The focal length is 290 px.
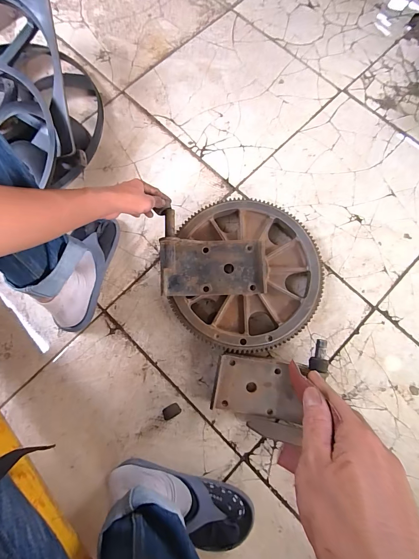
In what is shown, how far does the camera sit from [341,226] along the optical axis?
2.184 ft

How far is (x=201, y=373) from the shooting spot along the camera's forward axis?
1.956 ft

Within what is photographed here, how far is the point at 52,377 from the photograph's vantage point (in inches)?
23.56

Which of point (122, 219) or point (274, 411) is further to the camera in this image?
point (122, 219)

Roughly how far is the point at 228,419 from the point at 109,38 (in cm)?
102.9

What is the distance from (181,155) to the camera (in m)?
0.728

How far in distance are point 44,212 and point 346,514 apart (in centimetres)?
38.0

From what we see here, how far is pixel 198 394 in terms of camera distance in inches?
23.06

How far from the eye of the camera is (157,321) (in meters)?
0.620

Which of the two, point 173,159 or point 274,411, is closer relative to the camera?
point 274,411

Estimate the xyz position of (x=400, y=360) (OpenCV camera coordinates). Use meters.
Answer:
(0.381, 0.161, 0.588)

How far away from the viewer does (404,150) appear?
2.327 feet

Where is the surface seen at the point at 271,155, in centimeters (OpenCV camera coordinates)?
(15.1, -30.5, 72.2)

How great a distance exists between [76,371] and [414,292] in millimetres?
719

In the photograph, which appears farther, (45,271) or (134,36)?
(134,36)

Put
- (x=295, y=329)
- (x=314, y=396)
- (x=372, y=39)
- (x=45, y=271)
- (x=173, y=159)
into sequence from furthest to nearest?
(x=372, y=39) → (x=173, y=159) → (x=295, y=329) → (x=45, y=271) → (x=314, y=396)

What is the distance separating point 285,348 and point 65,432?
46.4 cm

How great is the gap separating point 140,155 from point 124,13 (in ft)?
1.561

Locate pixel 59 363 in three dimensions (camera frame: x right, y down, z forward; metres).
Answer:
(-0.308, 0.173, 0.605)

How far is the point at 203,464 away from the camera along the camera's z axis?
1.826 feet

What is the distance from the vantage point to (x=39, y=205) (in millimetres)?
336

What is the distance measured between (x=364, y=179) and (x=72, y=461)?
865 mm

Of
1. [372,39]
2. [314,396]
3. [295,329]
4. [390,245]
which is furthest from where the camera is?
[372,39]
